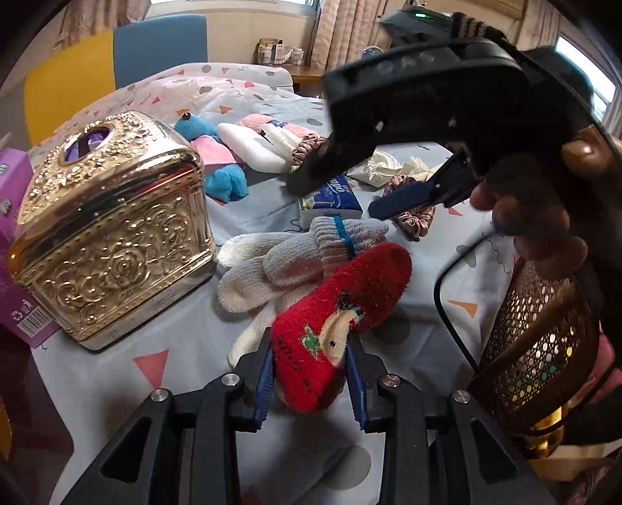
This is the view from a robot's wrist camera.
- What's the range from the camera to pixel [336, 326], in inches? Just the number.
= 4.2
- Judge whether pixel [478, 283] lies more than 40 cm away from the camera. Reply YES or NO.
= NO
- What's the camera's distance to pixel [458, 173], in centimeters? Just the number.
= 13.5
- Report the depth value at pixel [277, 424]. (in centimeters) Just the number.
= 11.5
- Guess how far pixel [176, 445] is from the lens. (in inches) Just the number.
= 2.0
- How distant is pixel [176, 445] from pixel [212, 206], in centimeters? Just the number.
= 20.5
